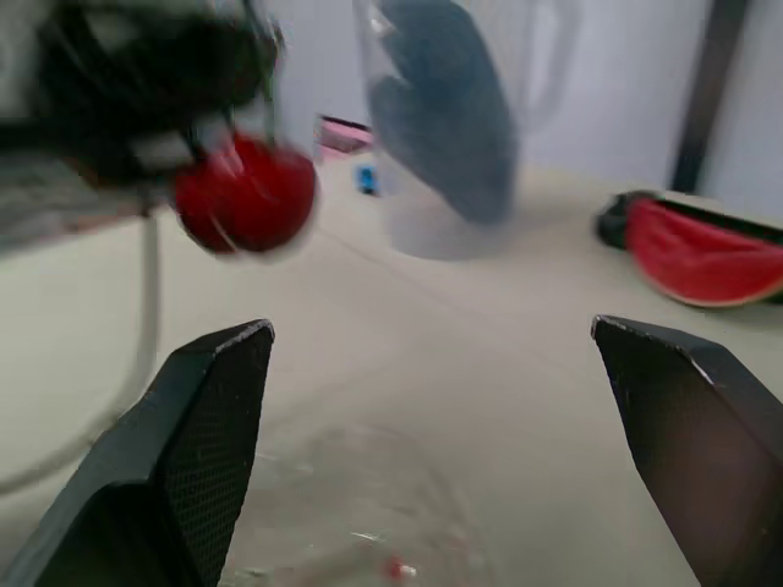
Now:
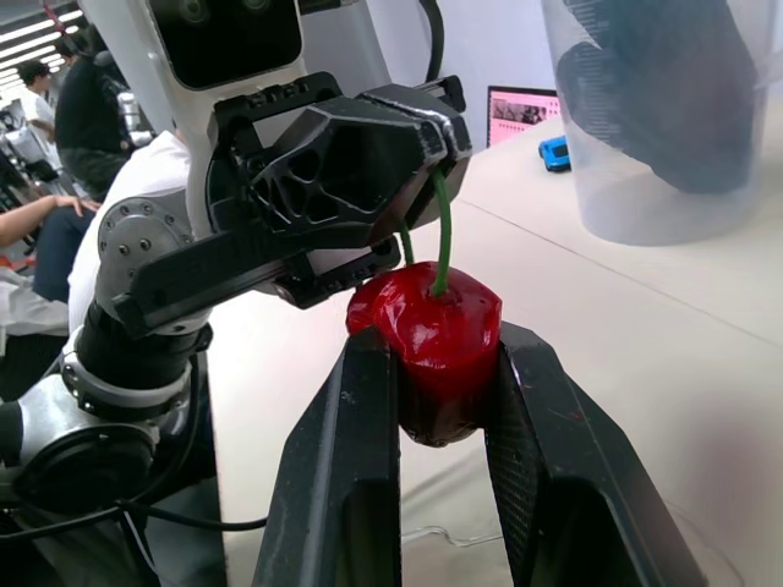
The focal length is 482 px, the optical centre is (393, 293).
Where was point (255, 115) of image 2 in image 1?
moved
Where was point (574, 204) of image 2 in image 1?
[379, 222]
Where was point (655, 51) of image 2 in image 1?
[443, 92]
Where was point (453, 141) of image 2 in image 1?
moved
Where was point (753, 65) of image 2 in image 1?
[512, 120]
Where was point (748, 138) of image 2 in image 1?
[509, 179]
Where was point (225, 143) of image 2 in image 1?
moved
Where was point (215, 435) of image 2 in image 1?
out of view
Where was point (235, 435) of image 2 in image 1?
out of view
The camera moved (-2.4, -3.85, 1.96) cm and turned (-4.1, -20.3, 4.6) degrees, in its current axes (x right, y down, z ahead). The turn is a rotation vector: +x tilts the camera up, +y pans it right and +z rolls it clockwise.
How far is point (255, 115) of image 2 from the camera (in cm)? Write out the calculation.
Same point in image 1: it moved, so can't triangulate
Estimated depth ≈ 12.7 cm
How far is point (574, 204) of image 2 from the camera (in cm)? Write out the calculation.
Same point in image 1: (379, 222)
Lens distortion: small
With the camera's turn undone = (379, 222) rotated by (4.1, 20.3, -4.6) degrees = (549, 175)
Disparity in y = 175 - 204 = -29 px
Pixels from centre = 175 - 293 = -118 px
Depth = (focal length · move down - pixels from centre · move ahead) / disparity = (482 · (-3.85) - (-118) · 1.96) / (-29) = (-1855.7 - (-231.28)) / (-29) = -1624.42 / (-29) = 56.0 cm
